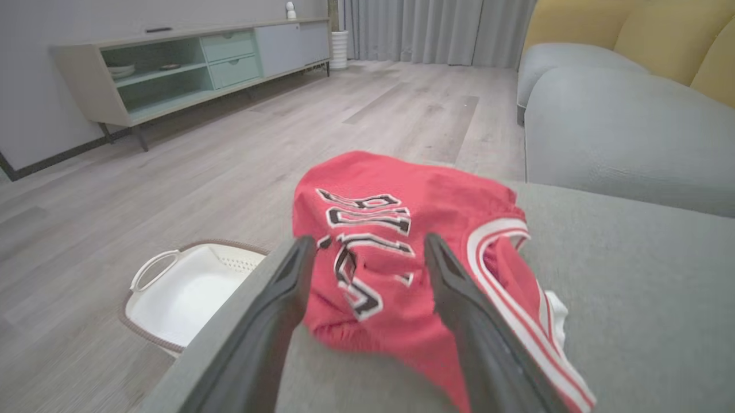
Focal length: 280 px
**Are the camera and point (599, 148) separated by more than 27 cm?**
yes

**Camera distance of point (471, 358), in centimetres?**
Around 6.9 cm.

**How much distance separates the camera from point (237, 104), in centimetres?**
About 212.3 cm.

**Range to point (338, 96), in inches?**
Estimated at 88.2 in.

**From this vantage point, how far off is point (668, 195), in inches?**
Its depth is about 19.3 in.

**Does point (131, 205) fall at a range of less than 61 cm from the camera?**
no

